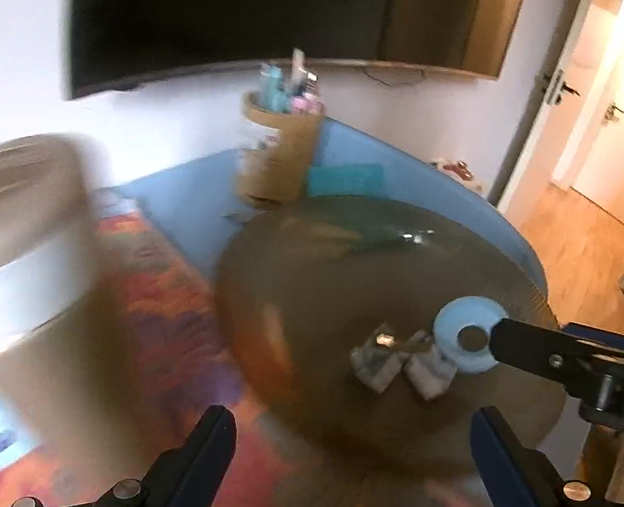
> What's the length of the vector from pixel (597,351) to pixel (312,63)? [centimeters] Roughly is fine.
45 cm
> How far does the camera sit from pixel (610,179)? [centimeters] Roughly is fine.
273 cm
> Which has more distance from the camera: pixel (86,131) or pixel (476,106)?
Pixel (476,106)
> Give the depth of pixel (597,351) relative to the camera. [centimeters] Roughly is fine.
10 cm
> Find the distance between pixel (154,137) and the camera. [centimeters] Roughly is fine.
47 cm
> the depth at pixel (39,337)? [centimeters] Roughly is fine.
9 cm
